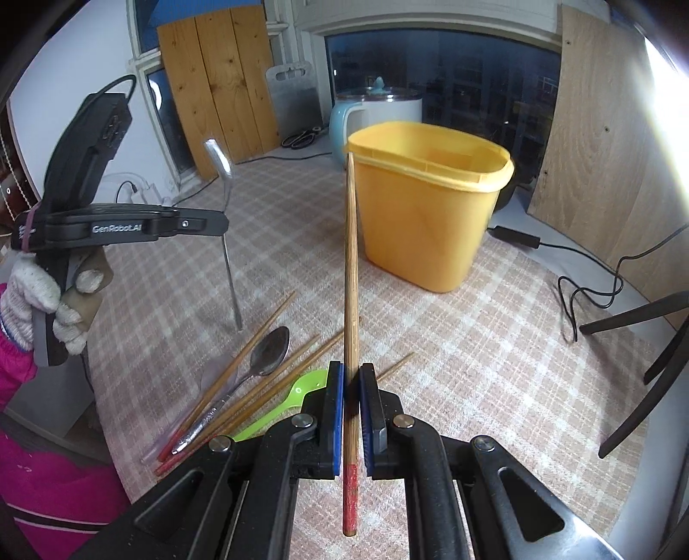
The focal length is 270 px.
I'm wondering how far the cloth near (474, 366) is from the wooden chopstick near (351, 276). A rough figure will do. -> 16 cm.
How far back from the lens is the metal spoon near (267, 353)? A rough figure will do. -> 24 cm.
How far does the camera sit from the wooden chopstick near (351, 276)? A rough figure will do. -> 14 cm.
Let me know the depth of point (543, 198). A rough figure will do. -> 33 cm.
